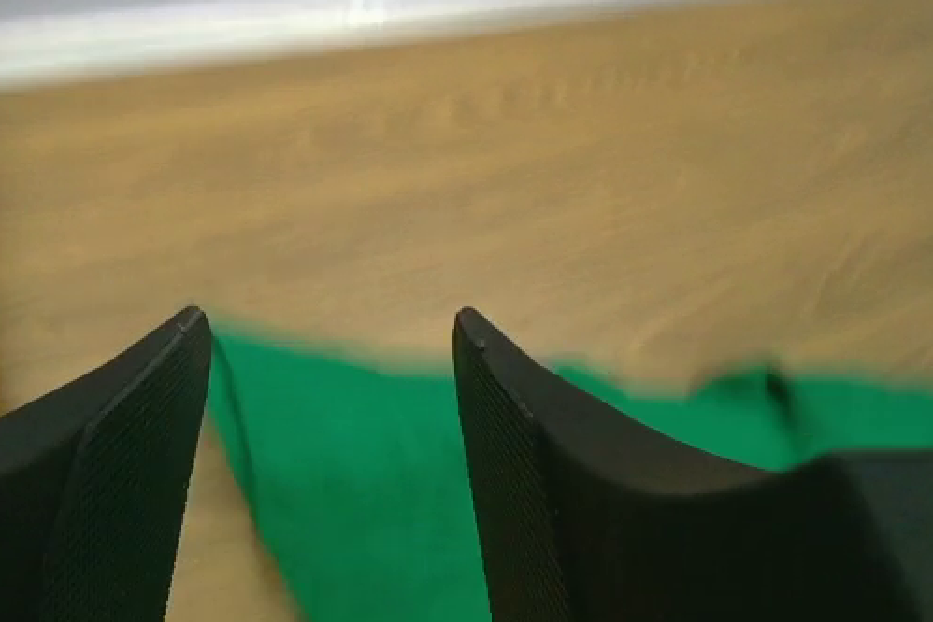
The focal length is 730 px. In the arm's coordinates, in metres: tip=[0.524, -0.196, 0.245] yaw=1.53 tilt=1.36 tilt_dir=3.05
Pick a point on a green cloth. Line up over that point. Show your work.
Green cloth: at (343, 447)
Going straight down, the gripper lands at: (241, 483)
Gap right in the image ≈ 0.046 m
Gap up in the image ≈ 0.018 m
Image right, in the arm's axes = (cos(yaw), sin(yaw)) = (cos(1.53), sin(1.53)) = (0.041, 0.999)
Image up, in the arm's axes = (-sin(yaw), cos(yaw)) = (-0.999, 0.041)
Move = gap right × image right + gap up × image up = 0.046 × (0.041, 0.999) + 0.018 × (-0.999, 0.041) = (-0.016, 0.047) m
Goal = tip + move = (0.524, -0.196) + (-0.016, 0.047) = (0.508, -0.149) m
Distance to move = √((-0.016)² + 0.047²) = 0.050 m
Lined up before the move (within 0.02 m)? 0.050 ≥ 0.02, so no
